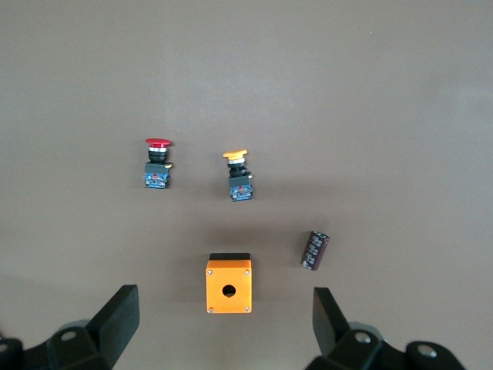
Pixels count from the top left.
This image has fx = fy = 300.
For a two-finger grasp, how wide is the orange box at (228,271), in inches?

2.8 in

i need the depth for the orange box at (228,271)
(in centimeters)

46.7 cm

